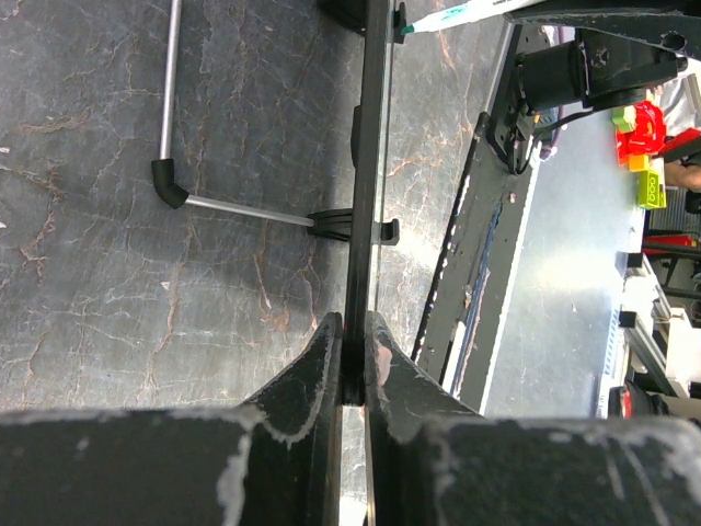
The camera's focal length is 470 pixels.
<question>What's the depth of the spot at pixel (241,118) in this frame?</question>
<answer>278 millimeters.</answer>
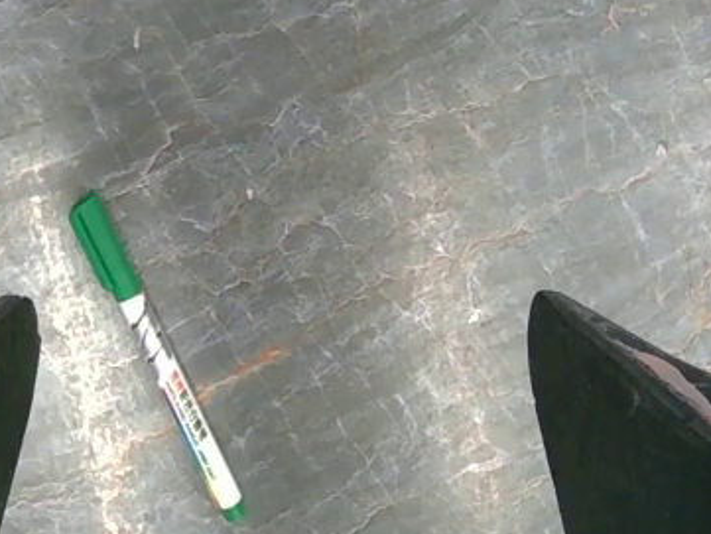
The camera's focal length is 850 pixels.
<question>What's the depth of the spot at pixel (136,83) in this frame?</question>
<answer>311 millimeters.</answer>
